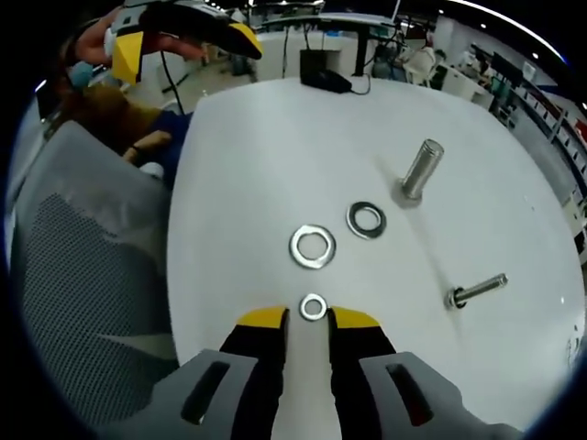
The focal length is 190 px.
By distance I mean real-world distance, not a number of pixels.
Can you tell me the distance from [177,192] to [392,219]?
221mm

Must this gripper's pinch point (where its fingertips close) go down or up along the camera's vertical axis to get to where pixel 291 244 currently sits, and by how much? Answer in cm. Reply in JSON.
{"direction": "up", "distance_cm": 4.6}

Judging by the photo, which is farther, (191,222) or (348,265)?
(191,222)

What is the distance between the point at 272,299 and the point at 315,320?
0.033 meters

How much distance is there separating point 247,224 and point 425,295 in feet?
0.525

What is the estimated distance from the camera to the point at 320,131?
0.231 metres

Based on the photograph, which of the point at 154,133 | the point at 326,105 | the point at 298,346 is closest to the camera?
the point at 298,346

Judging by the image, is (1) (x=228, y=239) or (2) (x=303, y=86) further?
(2) (x=303, y=86)

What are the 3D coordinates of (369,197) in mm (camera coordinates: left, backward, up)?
(-65, -175, 25)

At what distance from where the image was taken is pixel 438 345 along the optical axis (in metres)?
0.102

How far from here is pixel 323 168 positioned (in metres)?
0.194

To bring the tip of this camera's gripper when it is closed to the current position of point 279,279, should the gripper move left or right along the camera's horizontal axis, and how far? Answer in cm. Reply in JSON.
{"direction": "left", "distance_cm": 1.9}

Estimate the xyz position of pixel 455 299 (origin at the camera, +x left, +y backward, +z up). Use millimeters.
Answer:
(-126, -112, -61)

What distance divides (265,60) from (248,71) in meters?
1.850

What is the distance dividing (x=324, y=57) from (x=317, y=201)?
240.8 cm

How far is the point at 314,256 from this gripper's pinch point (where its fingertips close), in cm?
4.3

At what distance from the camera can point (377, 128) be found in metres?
0.241

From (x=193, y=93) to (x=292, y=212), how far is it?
139.69 inches

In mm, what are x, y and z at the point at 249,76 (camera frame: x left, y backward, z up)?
(856, -2526, 2498)

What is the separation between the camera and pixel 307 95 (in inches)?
11.68

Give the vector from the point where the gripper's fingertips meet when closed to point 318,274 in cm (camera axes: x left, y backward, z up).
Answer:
(-0.9, -1.3, 2.5)

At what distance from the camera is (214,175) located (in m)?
0.193

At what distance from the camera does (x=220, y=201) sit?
6.87 inches

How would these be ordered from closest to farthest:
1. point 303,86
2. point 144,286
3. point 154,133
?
point 144,286, point 303,86, point 154,133

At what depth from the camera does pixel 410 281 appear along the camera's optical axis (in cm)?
13.2

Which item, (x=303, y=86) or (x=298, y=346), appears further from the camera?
(x=303, y=86)

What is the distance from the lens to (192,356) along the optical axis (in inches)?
4.07
